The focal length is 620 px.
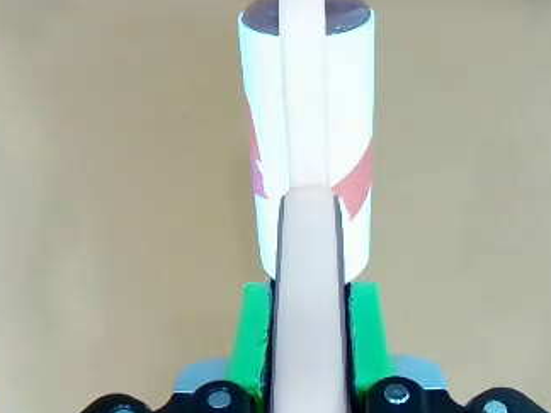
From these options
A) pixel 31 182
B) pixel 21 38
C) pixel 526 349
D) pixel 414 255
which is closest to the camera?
pixel 21 38

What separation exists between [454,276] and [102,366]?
0.922 ft

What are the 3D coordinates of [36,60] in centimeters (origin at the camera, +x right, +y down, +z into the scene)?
(-15.0, -8.9, 35.9)

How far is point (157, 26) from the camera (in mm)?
358

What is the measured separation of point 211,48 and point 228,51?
0.011 metres

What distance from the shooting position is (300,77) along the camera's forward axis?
14.7cm

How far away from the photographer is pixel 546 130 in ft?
1.350

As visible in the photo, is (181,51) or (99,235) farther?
(99,235)

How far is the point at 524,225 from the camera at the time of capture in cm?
44.4

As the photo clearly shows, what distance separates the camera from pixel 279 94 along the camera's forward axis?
158 millimetres

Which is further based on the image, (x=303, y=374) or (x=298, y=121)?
(x=298, y=121)

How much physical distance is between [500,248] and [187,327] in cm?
24.4

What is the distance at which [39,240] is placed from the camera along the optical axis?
1.351 ft

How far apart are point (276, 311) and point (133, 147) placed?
28.3 centimetres

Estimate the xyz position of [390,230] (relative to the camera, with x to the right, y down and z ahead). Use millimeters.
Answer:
(81, 17, 433)

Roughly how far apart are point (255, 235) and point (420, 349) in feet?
0.570

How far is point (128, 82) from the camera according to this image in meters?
0.371

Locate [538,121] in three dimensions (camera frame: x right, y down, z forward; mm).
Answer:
(187, -58, 409)

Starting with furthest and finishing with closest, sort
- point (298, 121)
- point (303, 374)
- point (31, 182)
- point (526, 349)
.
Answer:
point (526, 349)
point (31, 182)
point (298, 121)
point (303, 374)

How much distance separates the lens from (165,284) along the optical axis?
0.435 metres

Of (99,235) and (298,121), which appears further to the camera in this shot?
(99,235)

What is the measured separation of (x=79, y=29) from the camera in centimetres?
35.4

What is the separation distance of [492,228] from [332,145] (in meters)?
0.318
